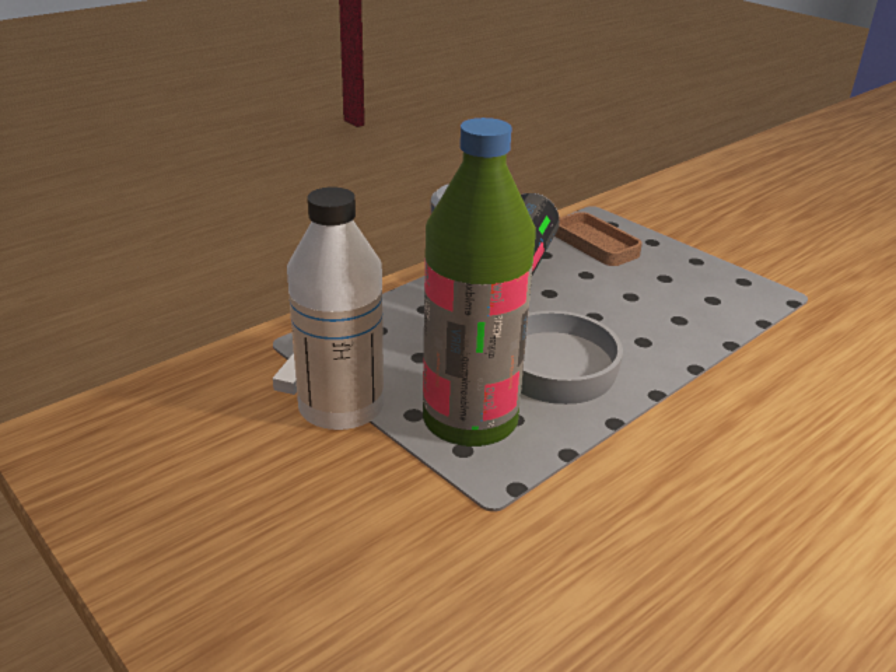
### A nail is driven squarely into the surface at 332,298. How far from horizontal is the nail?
0°

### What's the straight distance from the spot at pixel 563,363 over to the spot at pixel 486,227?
19.4 cm

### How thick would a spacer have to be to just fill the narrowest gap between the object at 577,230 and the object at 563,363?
13.5 cm

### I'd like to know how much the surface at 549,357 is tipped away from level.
0°

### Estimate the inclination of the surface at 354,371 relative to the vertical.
0°

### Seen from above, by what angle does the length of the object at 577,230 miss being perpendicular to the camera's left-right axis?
38°

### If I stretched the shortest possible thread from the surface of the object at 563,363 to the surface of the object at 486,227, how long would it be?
0.9 cm

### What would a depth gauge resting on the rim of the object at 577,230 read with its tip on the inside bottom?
1.1 cm

